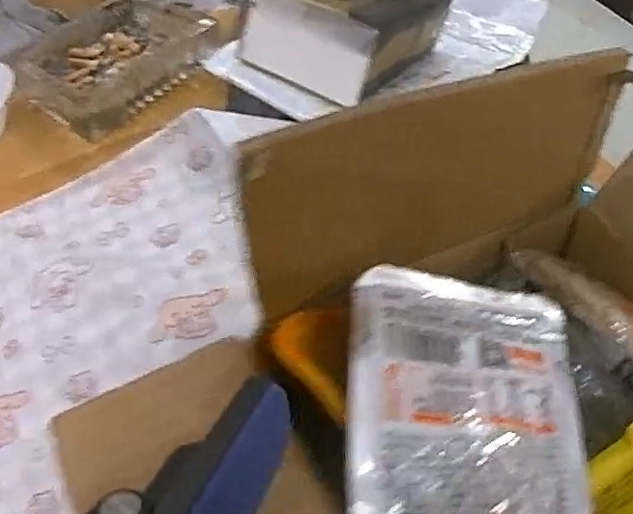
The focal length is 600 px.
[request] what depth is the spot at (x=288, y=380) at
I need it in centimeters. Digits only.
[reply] 17
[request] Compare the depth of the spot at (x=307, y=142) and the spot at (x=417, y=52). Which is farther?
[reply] spot at (x=417, y=52)
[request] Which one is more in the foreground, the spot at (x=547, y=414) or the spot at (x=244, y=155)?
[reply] spot at (x=244, y=155)
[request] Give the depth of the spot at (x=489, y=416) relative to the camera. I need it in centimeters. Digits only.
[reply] 16
